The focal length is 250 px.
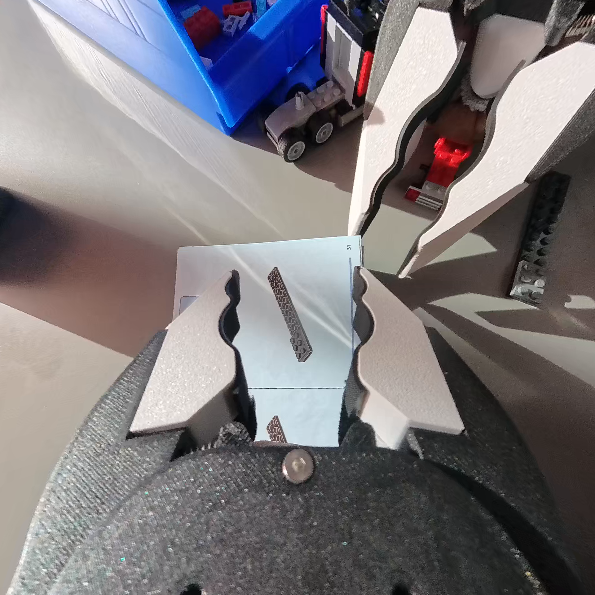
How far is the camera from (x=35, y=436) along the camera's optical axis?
160mm

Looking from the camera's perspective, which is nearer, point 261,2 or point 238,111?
point 238,111

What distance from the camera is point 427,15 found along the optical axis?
0.331 ft

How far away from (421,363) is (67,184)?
10.53 inches

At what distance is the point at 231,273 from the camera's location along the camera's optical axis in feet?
0.412

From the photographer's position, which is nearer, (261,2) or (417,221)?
(417,221)

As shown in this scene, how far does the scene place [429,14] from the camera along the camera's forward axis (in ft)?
0.330

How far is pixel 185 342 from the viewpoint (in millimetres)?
85

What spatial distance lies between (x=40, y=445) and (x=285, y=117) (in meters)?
0.266

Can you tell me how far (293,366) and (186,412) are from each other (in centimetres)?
10.1

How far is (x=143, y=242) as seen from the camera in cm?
18.1

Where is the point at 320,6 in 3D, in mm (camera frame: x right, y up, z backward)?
(15, 186, -159)

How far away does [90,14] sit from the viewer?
171 mm

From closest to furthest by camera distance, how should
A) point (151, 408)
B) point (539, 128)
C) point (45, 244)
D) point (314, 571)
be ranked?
1. point (314, 571)
2. point (151, 408)
3. point (539, 128)
4. point (45, 244)

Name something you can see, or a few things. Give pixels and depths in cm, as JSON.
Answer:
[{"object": "long dark plate", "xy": [544, 231], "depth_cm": 16.6}, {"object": "blue bin", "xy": [231, 80], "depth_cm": 14.3}, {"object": "instruction booklet", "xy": [289, 363], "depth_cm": 16.1}, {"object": "red car", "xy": [446, 164], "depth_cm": 16.9}]

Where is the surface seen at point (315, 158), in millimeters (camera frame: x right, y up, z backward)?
(13, 104, -187)

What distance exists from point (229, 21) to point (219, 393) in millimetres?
285

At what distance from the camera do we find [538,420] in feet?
0.489
